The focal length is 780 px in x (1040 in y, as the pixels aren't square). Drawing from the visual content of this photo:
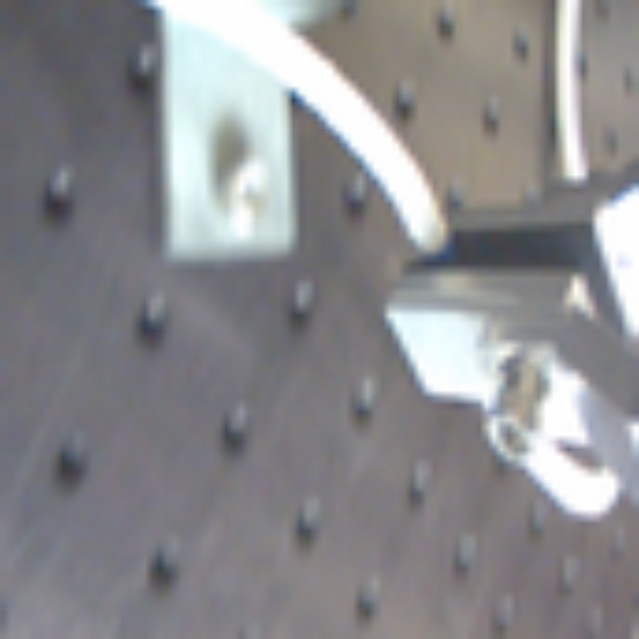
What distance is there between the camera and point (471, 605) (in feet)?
0.653

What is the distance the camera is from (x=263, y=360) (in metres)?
0.155

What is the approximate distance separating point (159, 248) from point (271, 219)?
0.024 m

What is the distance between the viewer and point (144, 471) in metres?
0.137

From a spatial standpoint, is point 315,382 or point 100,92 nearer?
point 100,92

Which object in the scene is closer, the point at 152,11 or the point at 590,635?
the point at 152,11

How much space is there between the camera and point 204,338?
0.478 feet

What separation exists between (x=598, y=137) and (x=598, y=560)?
10.4 centimetres

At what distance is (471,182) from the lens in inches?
7.81

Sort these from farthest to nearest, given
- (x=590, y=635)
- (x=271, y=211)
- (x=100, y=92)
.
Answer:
1. (x=590, y=635)
2. (x=271, y=211)
3. (x=100, y=92)

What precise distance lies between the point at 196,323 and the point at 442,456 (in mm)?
74

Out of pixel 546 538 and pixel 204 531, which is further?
pixel 546 538

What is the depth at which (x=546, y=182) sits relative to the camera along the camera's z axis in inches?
8.74

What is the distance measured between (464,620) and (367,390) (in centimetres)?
5.9

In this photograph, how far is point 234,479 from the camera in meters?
0.150

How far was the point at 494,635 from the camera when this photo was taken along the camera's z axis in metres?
0.206

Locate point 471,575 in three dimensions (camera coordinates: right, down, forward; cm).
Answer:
(4.0, 5.0, 19.9)

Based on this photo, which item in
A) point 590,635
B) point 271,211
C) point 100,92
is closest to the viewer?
point 100,92

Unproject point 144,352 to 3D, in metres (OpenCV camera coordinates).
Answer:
(-0.031, 0.005, 0.137)

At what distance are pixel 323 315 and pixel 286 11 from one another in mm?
49

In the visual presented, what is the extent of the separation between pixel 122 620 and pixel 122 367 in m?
0.035

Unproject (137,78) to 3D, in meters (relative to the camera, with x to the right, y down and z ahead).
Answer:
(-0.034, -0.034, 0.140)

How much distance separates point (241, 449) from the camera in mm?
151
